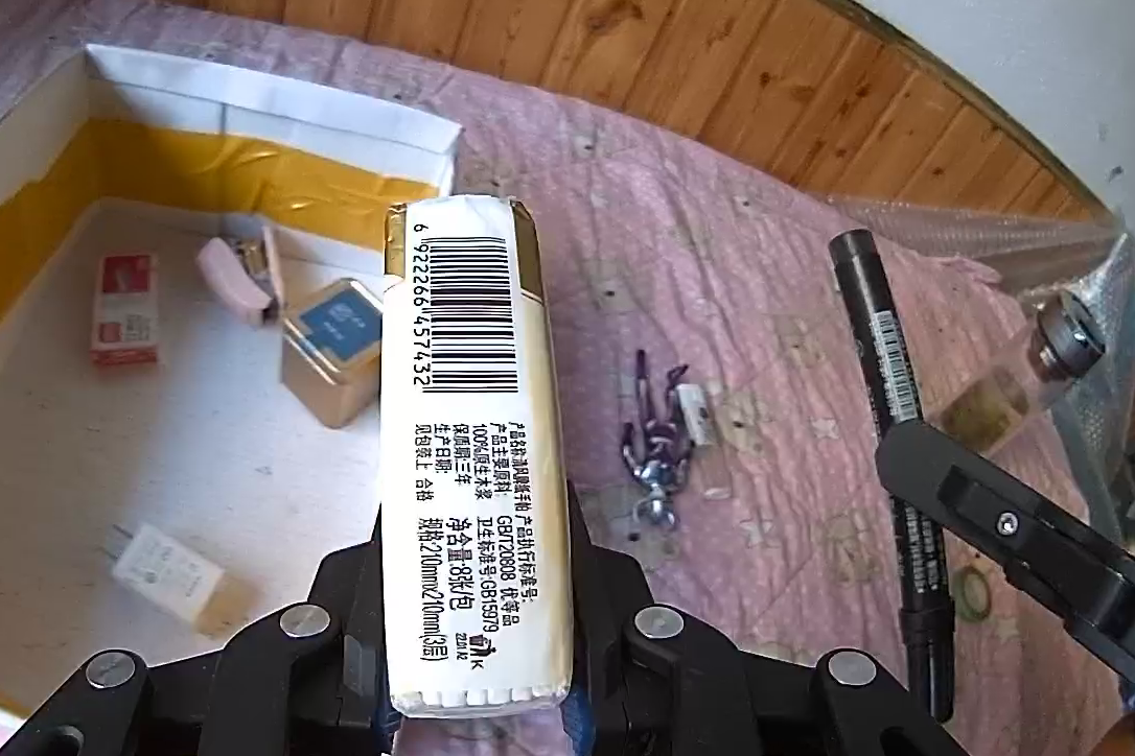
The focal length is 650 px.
<question>If you removed whichever of the tissue pack or the keychain is further left in the image, which would remain?
Options: the keychain | the tissue pack</question>
<answer>the keychain</answer>
<question>For someone opposite the camera, to bring the keychain closer to the tissue pack, should I say move it to your left or right?
Options: right | left</question>
<answer>right</answer>
